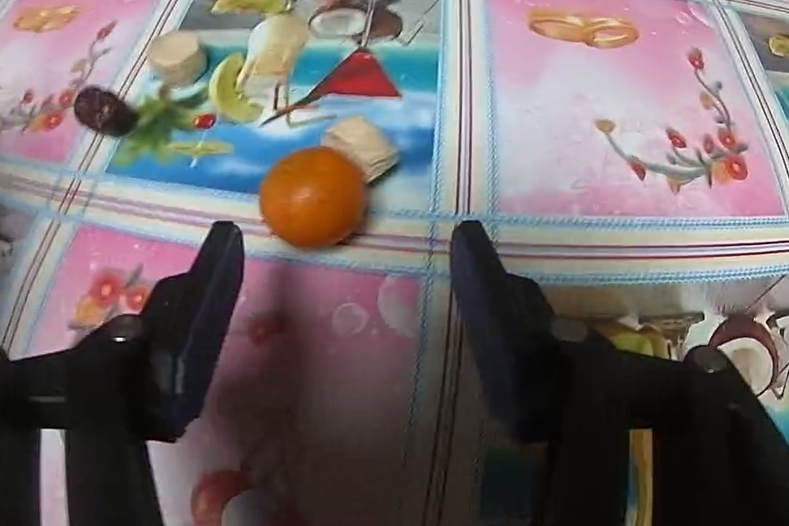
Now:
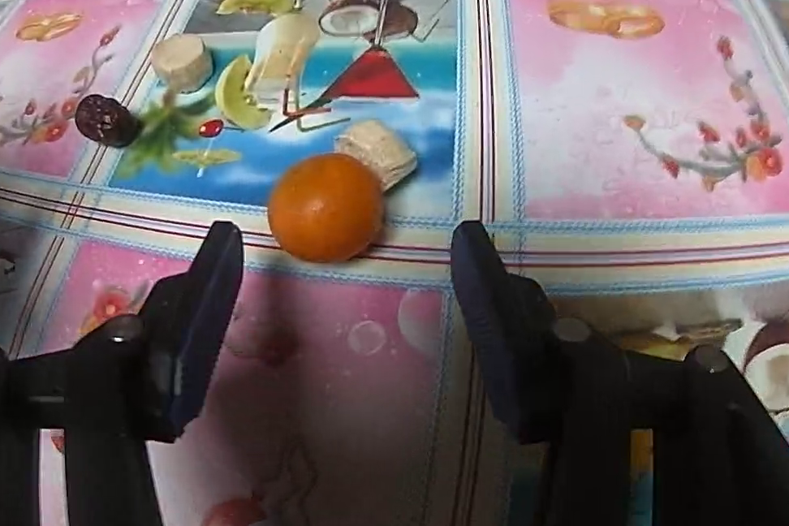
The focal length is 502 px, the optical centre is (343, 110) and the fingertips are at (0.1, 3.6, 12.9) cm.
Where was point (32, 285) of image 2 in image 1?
[30, 267]
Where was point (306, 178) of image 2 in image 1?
[295, 170]
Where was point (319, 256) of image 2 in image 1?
[306, 242]
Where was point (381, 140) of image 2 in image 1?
[365, 136]
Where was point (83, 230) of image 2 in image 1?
[80, 215]
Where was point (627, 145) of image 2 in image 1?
[598, 147]
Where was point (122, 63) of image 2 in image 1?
[118, 57]
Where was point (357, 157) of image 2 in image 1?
[342, 150]
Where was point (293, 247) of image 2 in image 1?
[282, 233]
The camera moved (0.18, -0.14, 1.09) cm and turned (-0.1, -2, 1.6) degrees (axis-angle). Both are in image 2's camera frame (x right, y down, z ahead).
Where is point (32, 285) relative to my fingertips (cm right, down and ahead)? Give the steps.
Match in image 1: (30, 267)
Lens distortion: large, but it mostly cancels out here
Corrected for the turn = (30, 267) rotated by (0.1, 2, -1.6) degrees = (58, 271)
Parallax in x = 58 - 32 = 26 px
Pixels from centre = 58 - 343 = -285 px
Depth = (focal length * move right - pixels from centre * move ahead) / parallax = (502 * 0.18 - (-285) * 1.09) / 26 = (90.36 - (-310.65)) / 26 = 401.01 / 26 = 15.4 cm
Right of the camera ≈ -11.7 cm
Down from the camera ≈ 6.6 cm
Offset = (right, down, depth) - fingertips = (-11.7, 6.6, 15.4) - (0.1, 3.6, 12.9) = (-11.8, 3.0, 2.5) cm
Between the fingers? no
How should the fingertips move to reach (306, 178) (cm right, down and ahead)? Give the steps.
Match in image 1: (295, 170)
Lens distortion: small
Corrected for the turn = (295, 170) rotated by (0.1, 2, -1.6) degrees = (314, 170)
Parallax in x = 314 - 306 = 8 px, too small to triangulate
Depth ≈ 13.1 cm
Right of the camera = (x - centre x) * depth / focal length = (306 - 343) * 13.1 / 502 = -1.0 cm
Down from the camera = (y - centre y) * depth / focal length = (178 - 110) * 13.1 / 502 = 1.8 cm
Offset = (right, down, depth) - fingertips = (-1.0, 1.8, 13.1) - (0.1, 3.6, 12.9) = (-1.1, -1.8, 0.2) cm
Between the fingers? maybe
